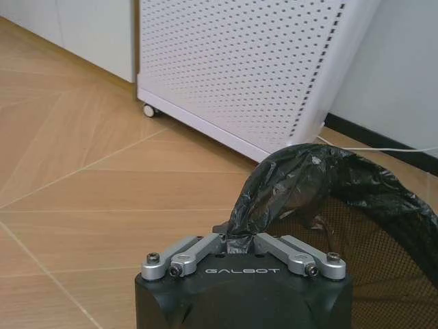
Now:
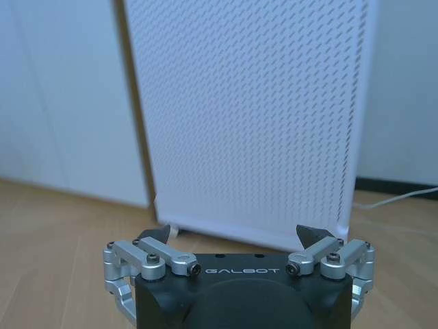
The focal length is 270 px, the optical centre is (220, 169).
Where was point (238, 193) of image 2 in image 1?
[208, 86]
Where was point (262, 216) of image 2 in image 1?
[224, 115]
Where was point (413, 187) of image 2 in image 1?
[389, 143]
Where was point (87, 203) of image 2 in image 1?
[79, 69]
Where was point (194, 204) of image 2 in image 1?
[169, 89]
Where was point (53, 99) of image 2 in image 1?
out of view
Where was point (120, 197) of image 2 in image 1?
[107, 68]
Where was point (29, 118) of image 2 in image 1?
out of view
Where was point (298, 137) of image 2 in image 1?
[273, 39]
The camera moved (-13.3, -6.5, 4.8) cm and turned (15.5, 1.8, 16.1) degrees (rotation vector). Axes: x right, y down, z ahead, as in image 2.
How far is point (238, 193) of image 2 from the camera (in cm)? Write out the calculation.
In image 1: (208, 86)
Lens distortion: small
With the camera's turn undone = (208, 86) rotated by (-15.5, -1.8, -16.1) degrees = (189, 168)
Disparity in x = 189 - 238 = -49 px
Pixels from centre = 189 - 220 = -31 px
Depth = (focal length * move right - pixels from centre * move ahead) / disparity = (270 * (-13.3) - (-31) * 4.8) / (-49) = (-3591 - (-148.8)) / (-49) = -3442.2 / (-49) = 70.2 cm
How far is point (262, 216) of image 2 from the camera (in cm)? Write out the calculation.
In image 1: (224, 115)
Lens distortion: small
With the camera's turn undone = (224, 115) rotated by (-15.5, -1.8, -16.1) degrees = (211, 190)
Disparity in x = 211 - 262 = -51 px
Pixels from centre = 211 - 220 = -9 px
Depth = (focal length * move right - pixels from centre * move ahead) / disparity = (270 * (-13.3) - (-9) * 4.8) / (-51) = (-3591 - (-43.2)) / (-51) = -3547.8 / (-51) = 69.6 cm
